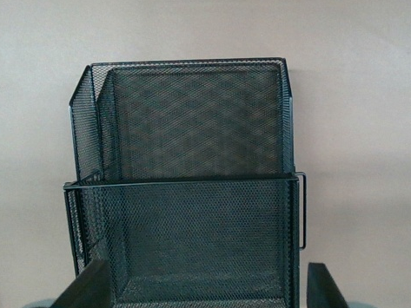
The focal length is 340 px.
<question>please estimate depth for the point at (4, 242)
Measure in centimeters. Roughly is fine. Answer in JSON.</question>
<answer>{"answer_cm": 55}</answer>
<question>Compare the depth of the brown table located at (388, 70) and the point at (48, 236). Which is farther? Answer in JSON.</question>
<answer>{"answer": "point at (48, 236)"}</answer>
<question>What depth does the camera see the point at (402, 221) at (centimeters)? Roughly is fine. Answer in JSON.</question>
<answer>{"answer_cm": 50}</answer>
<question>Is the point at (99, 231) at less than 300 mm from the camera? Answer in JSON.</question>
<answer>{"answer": false}</answer>
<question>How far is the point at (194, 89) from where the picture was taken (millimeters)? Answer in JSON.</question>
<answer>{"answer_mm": 489}</answer>
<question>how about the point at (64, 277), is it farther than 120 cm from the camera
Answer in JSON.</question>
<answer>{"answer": false}</answer>
